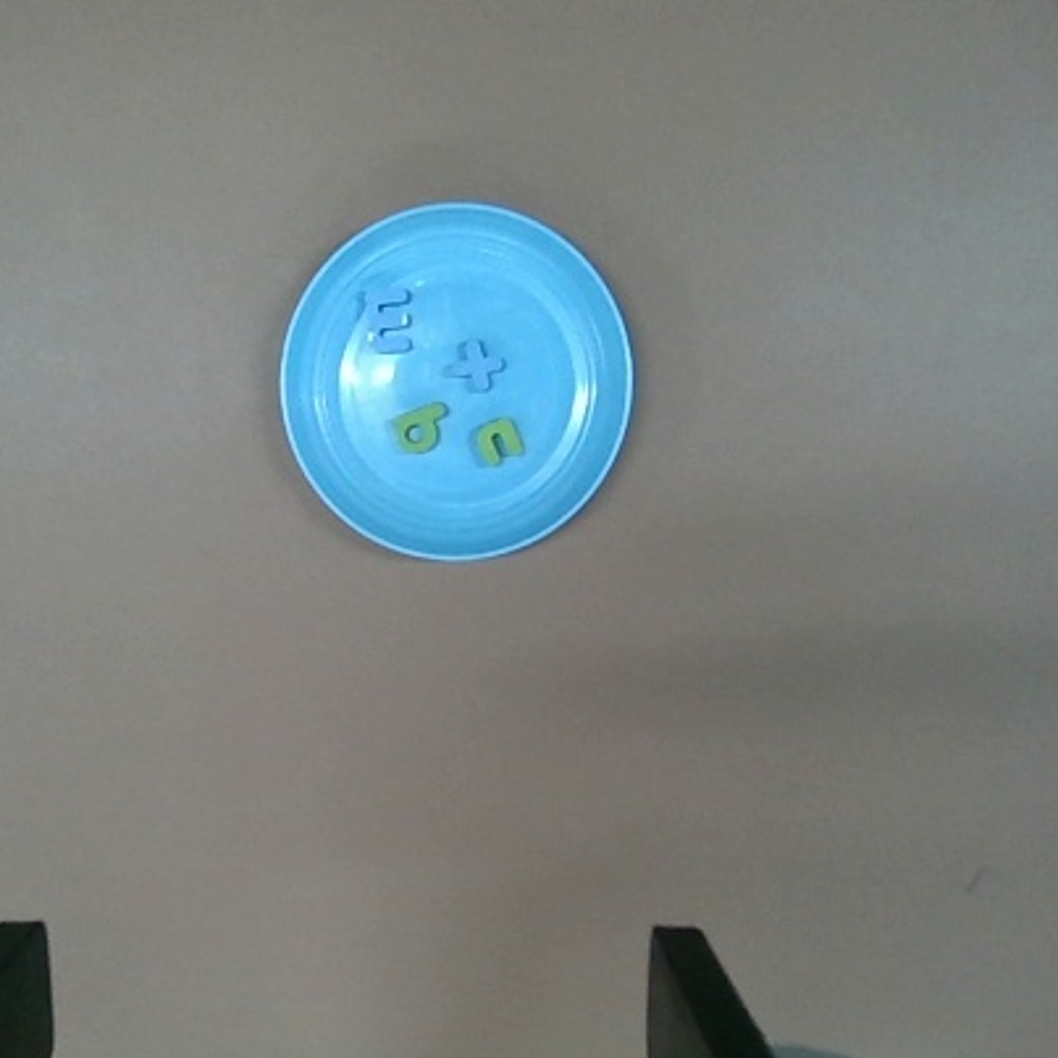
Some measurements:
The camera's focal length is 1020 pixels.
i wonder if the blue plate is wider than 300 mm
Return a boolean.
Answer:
False
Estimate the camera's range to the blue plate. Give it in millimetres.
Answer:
About 592 mm.
